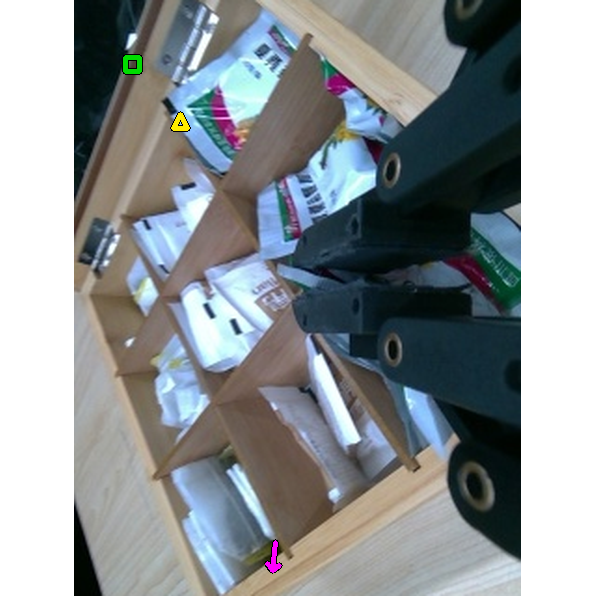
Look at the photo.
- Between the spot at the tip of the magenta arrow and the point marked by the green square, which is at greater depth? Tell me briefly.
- Farther: the point marked by the green square
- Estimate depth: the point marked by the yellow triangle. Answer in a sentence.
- Its depth is about 210 mm.
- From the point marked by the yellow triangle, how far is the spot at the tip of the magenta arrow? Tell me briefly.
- roughly 212 mm
